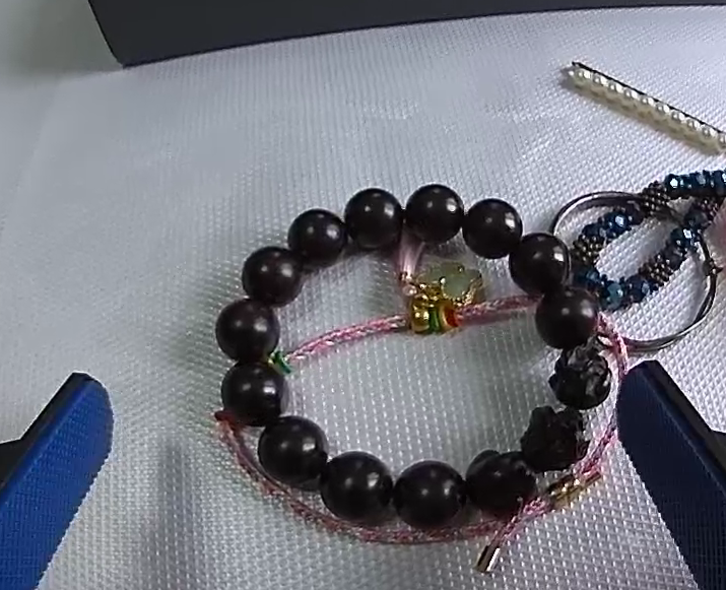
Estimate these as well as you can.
pixel (240, 50) z-depth = 19.6 cm
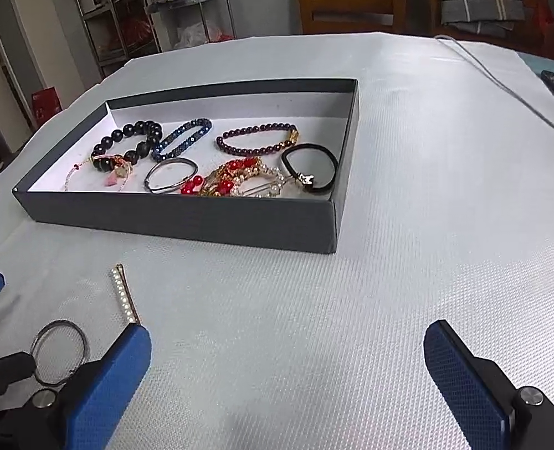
pixel (165, 150) z-depth = 31.4 cm
